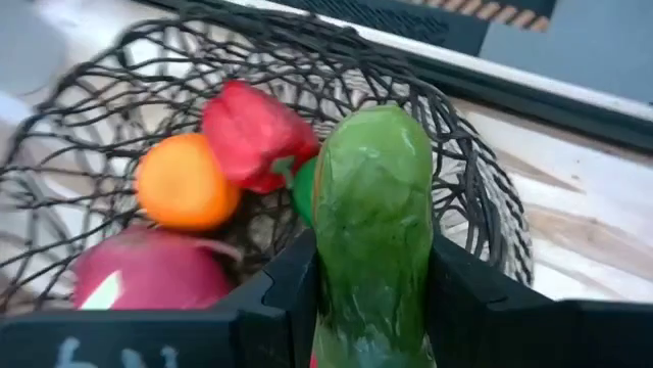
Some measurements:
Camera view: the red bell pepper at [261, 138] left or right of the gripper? left
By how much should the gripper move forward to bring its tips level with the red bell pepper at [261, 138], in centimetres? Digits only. 13.1
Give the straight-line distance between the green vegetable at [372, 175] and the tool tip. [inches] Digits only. 1.4
